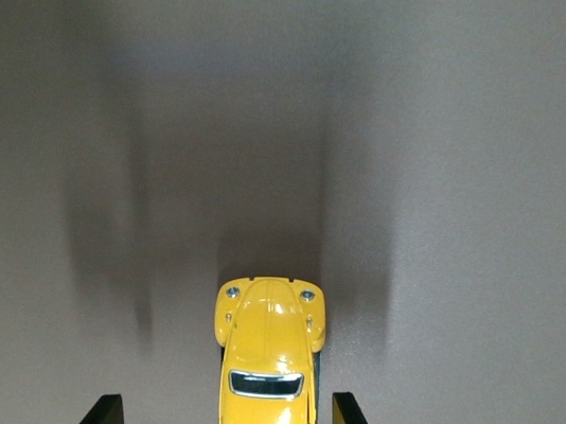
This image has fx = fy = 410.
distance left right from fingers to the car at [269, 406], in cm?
Right: 1.6 cm.
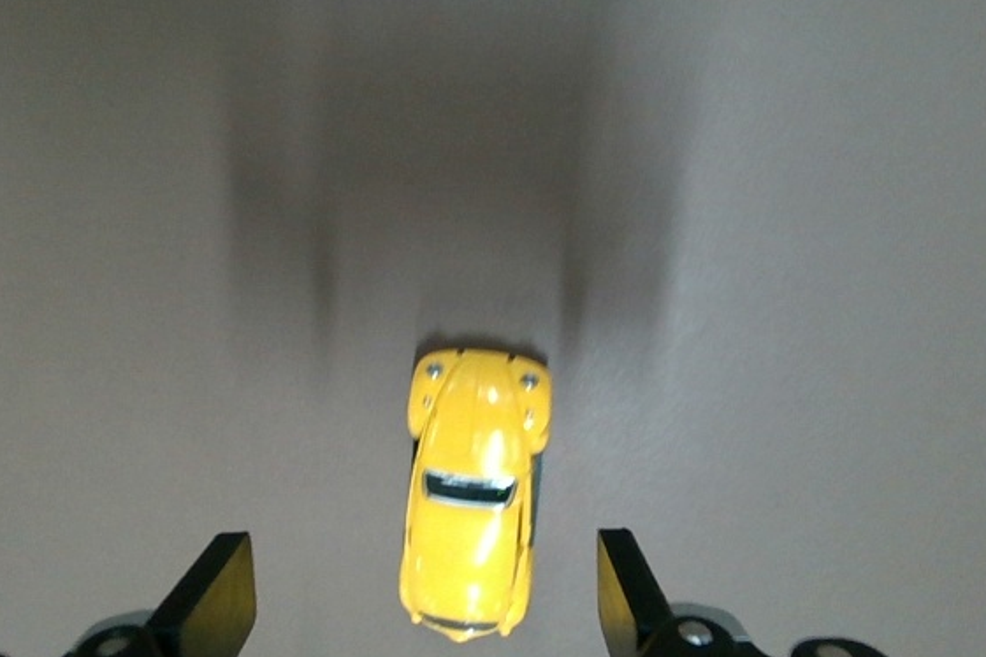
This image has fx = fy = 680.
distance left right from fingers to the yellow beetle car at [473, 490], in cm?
Right: 1.2 cm.
